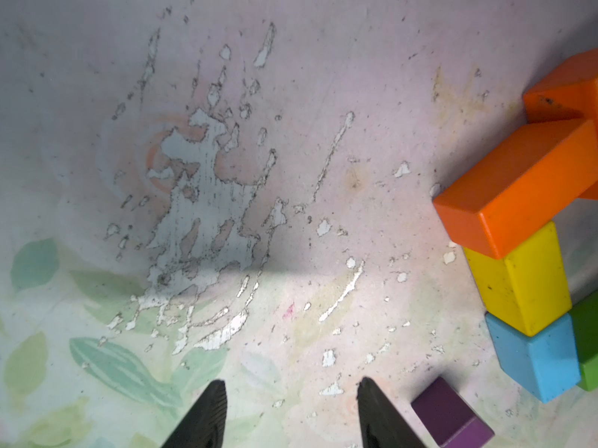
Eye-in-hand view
The camera sees the point at (518, 277) at a depth of 13 cm.
Subtracting the depth of the point at (130, 127) from that of the point at (547, 286) gives 3 cm.
The point at (400, 358) lies at roughly 16 cm from the camera.
The point at (412, 188) lies at roughly 13 cm from the camera.
